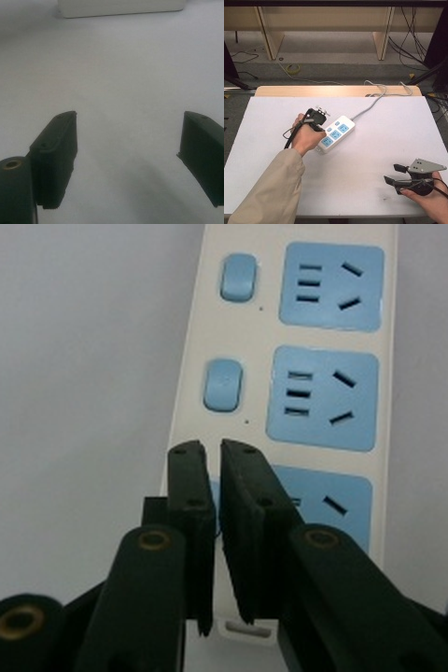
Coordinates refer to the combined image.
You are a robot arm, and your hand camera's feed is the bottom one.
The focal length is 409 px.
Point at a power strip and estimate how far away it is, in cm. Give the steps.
Location: (292, 362)
Endpoints: (180, 382), (391, 392)
Apparent size = sqrt((391 - 180)^2 + (392 - 382)^2) = 211 px
Actual size: about 6.9 cm
Distance = focal length * actual size / apparent size = 409 * 6.9 / 211 = 13.4 cm
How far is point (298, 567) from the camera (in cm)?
6.6
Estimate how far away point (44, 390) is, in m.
0.181
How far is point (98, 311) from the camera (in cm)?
18.8
